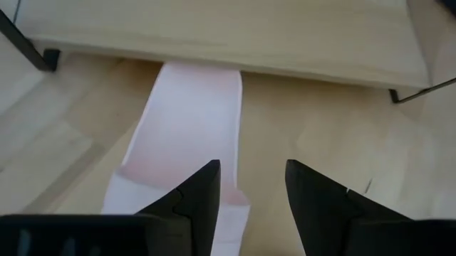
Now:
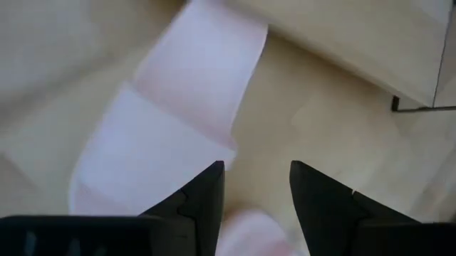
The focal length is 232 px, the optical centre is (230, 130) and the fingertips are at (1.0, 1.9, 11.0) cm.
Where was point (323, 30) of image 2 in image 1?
[291, 55]
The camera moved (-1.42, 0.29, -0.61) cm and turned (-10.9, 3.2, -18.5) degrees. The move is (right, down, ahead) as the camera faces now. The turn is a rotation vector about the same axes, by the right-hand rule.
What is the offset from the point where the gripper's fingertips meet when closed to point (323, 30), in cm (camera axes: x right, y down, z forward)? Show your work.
In image 1: (291, 55)
Lens distortion: small
Corrected for the turn = (291, 55) rotated by (10.9, -3.2, 18.5) degrees = (311, 28)
Parallax in x = 311 - 323 = -12 px
Pixels from centre = 311 - 230 = 81 px
Depth = (focal length * move right - pixels from centre * move ahead) / parallax = (232 * (-1.42) - 81 * (-0.61)) / (-12) = (-329.44 - (-49.41)) / (-12) = -280.03 / (-12) = 23.3 cm
Right of the camera: about 9.4 cm
Down from the camera: about -10.2 cm
From the fingertips = (right, down, depth) - fingertips = (9.4, -10.2, 23.3) - (1.0, 1.9, 11.0) = (8.4, -12.1, 12.3) cm
Would the fingertips close on that exact spot? no
